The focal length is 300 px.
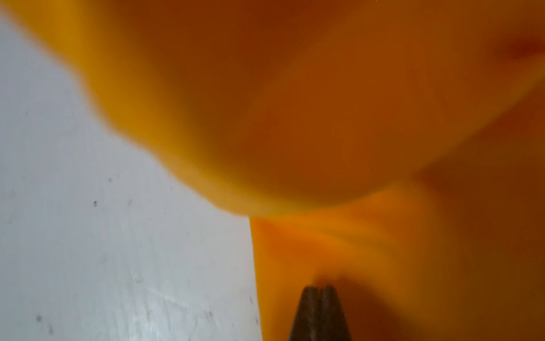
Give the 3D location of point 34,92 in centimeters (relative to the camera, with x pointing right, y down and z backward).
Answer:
(-11.9, -3.8, -16.9)

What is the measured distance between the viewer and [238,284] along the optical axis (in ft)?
0.45

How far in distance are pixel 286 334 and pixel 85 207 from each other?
0.10 metres

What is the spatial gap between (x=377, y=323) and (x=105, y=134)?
0.480ft

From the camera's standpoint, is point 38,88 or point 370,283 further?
point 38,88

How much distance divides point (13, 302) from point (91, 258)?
0.102ft

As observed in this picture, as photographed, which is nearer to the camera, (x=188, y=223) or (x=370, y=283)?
(x=370, y=283)

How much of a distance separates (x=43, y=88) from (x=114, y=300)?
0.11 meters

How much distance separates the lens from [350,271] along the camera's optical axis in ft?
0.40

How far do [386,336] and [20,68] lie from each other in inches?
8.39

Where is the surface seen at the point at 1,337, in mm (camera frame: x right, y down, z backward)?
(-103, 59, -143)

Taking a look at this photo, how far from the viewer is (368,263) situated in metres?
0.12

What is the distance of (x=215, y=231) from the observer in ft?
0.47

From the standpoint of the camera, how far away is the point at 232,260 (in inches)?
5.44

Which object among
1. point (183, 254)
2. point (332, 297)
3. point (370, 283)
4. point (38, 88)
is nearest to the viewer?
point (332, 297)

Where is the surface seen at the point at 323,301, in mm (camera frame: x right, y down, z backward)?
(15, 34, -88)

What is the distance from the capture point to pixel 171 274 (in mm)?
140

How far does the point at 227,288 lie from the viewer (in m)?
0.14

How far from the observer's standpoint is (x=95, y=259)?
14.6 centimetres

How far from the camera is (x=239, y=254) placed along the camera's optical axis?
138 mm

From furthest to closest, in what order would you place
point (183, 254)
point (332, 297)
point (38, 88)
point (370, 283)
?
point (38, 88), point (183, 254), point (370, 283), point (332, 297)

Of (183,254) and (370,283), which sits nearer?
(370,283)

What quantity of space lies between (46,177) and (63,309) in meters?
0.06
